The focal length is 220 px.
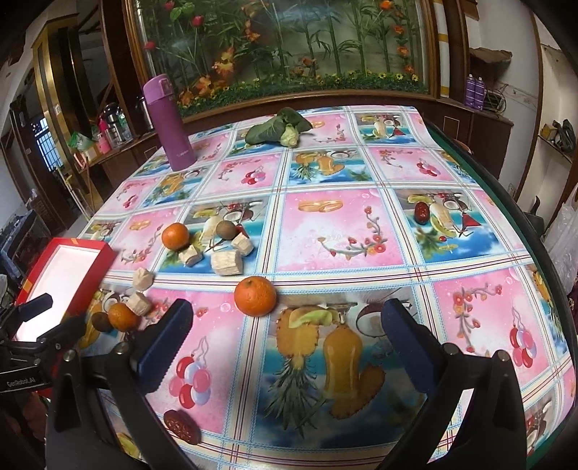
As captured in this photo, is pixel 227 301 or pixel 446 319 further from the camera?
pixel 227 301

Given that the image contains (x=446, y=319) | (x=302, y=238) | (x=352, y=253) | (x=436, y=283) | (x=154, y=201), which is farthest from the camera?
(x=154, y=201)

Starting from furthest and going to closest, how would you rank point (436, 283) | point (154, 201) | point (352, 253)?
point (154, 201) → point (352, 253) → point (436, 283)

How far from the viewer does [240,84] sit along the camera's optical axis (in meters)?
1.098

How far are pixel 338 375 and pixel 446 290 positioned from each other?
0.121 meters

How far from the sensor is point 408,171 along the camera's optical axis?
0.304 meters

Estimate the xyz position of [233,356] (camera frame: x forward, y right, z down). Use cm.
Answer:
(15.4, -4.2, 9.2)

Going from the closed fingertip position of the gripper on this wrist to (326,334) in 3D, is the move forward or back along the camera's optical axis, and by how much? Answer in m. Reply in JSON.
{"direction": "forward", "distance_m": 0.028}

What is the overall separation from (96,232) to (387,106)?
732 millimetres

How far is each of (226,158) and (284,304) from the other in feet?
1.213

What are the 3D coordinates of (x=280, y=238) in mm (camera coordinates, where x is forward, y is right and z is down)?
(240, -6, 0)

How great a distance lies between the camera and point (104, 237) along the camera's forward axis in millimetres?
319

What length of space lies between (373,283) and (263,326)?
101 mm

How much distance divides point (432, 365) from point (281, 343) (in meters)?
0.122

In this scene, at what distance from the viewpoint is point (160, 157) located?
0.554 meters

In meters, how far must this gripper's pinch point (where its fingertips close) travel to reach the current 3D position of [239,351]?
0.070

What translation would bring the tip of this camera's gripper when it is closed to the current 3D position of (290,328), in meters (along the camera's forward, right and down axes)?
(0.037, 0.002, 0.035)

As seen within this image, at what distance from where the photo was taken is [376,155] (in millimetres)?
354

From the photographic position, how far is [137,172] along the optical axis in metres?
0.506

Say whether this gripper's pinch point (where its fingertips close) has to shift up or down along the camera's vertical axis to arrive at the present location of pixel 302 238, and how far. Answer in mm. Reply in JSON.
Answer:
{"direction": "up", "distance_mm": 37}

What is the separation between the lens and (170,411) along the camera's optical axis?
0.383 ft

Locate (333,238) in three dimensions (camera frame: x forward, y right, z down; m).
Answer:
(0.227, 0.049, 0.000)

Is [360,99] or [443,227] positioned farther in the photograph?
[360,99]

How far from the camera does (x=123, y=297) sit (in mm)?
210

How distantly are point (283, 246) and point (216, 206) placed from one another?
5.27 inches

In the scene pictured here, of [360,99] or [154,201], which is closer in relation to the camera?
[154,201]

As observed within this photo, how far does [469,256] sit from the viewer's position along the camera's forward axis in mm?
176
